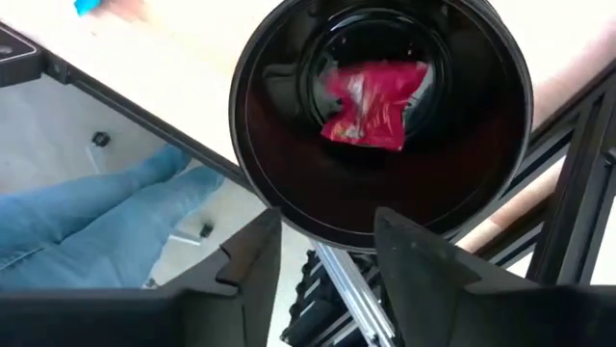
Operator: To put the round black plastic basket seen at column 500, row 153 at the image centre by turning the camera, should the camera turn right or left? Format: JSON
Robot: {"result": "right"}
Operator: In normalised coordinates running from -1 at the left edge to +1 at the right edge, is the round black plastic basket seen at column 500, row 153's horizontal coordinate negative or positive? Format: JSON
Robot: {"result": "positive"}
